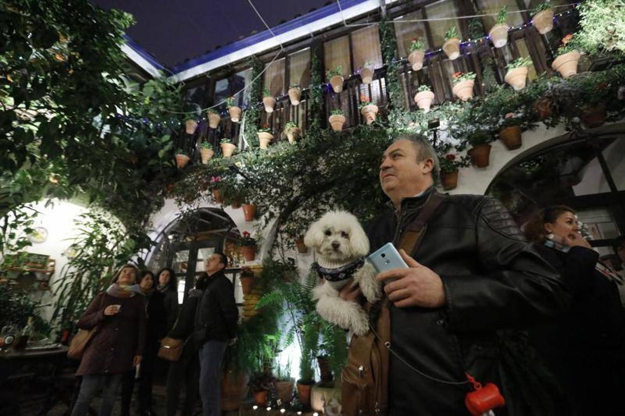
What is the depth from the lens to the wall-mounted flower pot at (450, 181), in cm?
397.7
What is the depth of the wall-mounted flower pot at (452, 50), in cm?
477.7
